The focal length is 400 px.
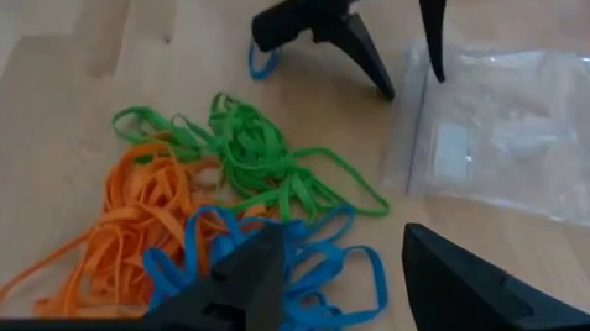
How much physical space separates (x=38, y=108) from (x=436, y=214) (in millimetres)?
293

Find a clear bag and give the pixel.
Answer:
(511, 134)

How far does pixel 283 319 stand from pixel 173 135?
0.146 m

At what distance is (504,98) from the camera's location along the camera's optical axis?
33.0 centimetres

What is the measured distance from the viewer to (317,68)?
340 mm

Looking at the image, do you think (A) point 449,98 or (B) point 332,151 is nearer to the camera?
(B) point 332,151

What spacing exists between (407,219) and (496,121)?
0.408ft

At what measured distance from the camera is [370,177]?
276 mm

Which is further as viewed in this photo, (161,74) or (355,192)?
(161,74)

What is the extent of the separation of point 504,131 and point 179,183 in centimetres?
24.3

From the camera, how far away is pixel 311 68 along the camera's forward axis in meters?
0.339

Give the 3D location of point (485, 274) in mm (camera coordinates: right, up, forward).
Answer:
(34, -20, 71)

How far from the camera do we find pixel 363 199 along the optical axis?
10.43 inches

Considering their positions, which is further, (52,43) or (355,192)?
(52,43)

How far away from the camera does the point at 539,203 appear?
0.270 m

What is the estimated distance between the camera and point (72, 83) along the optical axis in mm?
314

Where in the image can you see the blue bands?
(316,276)

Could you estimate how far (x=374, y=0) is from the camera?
0.406 metres

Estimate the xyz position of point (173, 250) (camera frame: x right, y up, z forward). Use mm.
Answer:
(-66, -46, 218)
